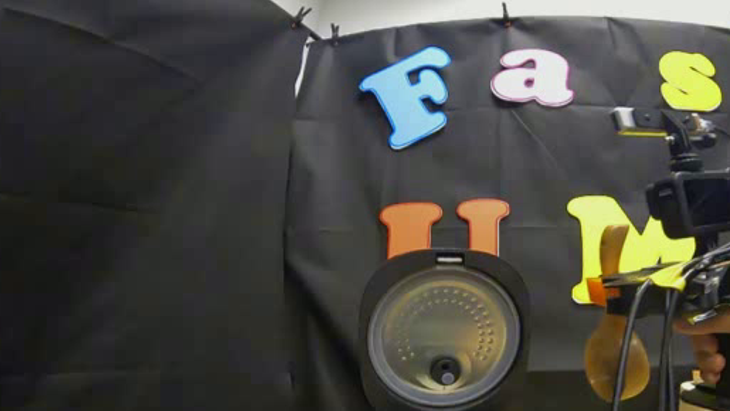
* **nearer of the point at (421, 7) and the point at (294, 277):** the point at (294, 277)
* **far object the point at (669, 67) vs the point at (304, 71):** the point at (304, 71)
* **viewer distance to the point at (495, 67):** 1.21 m
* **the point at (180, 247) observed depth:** 0.92 m
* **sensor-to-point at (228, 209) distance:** 1.04 m
